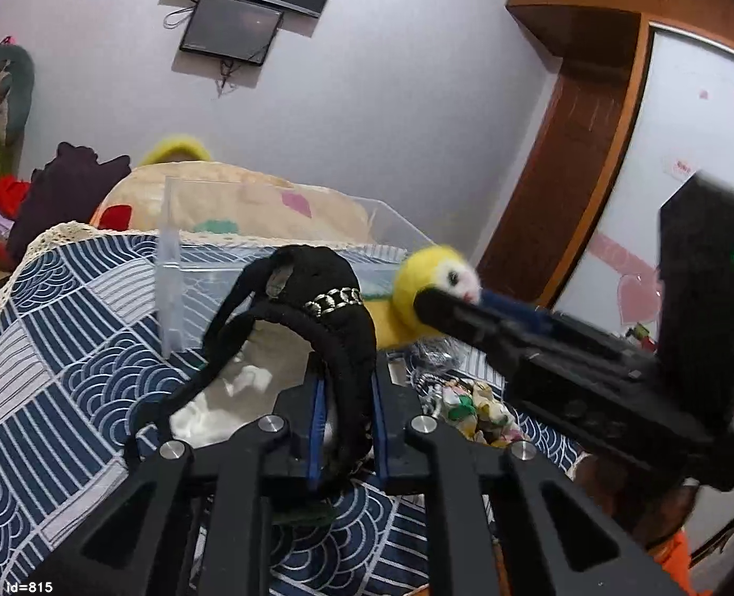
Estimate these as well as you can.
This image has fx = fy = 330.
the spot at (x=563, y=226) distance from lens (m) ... 1.83
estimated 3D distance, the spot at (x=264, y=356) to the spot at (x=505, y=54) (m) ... 2.37
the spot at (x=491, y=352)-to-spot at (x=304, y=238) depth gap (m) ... 0.27
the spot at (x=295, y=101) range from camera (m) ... 1.31
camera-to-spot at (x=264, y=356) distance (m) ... 0.13
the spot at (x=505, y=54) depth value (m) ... 1.56
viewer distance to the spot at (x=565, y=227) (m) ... 1.81
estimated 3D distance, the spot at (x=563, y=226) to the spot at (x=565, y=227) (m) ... 0.02
